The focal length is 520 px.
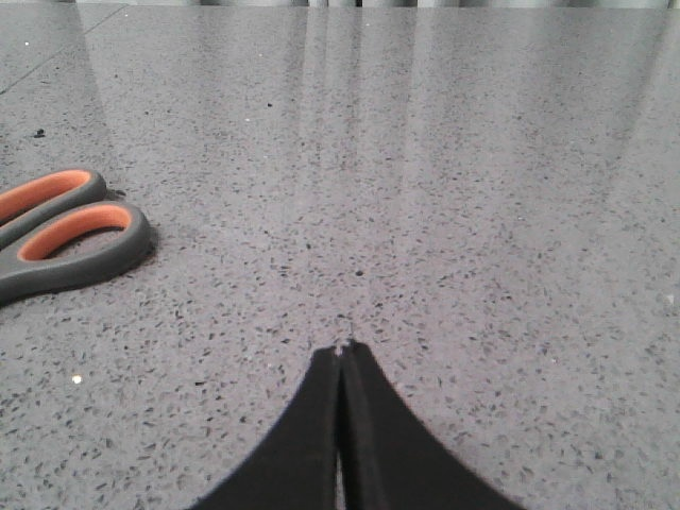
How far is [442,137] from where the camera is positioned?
301 mm

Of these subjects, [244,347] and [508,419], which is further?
[244,347]

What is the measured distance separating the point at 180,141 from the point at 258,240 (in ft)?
0.358

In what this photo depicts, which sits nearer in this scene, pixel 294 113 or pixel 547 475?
pixel 547 475

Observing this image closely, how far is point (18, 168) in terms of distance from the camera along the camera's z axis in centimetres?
27.3

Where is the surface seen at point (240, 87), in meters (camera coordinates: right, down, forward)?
(-0.072, -0.109, 0.364)

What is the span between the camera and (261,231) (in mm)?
228

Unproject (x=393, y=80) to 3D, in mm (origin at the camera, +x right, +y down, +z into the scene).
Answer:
(36, -118, 375)

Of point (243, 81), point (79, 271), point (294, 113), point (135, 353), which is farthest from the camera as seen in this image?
point (243, 81)

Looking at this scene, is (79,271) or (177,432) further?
(79,271)

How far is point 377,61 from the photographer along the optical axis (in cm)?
40.7

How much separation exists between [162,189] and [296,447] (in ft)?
0.678

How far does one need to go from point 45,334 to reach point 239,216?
90 mm

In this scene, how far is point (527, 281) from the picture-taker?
202mm

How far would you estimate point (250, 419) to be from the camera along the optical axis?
154mm

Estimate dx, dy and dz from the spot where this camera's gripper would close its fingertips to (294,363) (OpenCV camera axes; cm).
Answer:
(-1.7, 0.7, 5.3)

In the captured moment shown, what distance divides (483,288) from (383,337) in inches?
1.85

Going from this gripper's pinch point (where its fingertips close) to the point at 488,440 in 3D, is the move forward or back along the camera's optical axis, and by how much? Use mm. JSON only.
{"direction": "forward", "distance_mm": 31}

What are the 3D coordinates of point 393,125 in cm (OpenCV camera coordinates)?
(3.0, -7.1, 31.4)

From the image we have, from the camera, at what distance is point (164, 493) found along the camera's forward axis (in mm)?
136

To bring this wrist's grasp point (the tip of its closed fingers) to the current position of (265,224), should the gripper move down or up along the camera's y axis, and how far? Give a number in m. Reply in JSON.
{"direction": "up", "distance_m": 0.040}

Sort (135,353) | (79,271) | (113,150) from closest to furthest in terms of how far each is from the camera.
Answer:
(135,353)
(79,271)
(113,150)

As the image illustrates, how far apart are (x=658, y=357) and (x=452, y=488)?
0.141m

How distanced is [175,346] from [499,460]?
0.107 metres

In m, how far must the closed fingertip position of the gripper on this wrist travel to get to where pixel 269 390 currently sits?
0.052

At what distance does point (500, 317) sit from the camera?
0.187 metres

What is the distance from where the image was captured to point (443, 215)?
0.780 ft
